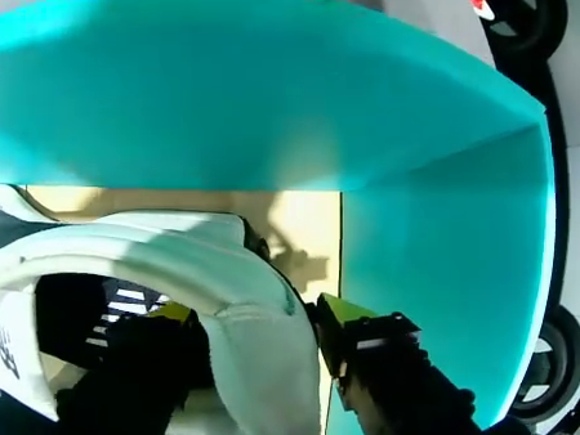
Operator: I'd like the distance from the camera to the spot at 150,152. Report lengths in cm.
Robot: 7.4
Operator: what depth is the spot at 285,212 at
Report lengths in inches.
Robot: 6.6
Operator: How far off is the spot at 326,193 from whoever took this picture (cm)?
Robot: 17.6
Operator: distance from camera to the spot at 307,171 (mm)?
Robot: 112
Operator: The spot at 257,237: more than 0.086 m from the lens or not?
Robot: Yes.
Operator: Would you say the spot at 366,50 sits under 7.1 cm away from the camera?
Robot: Yes.
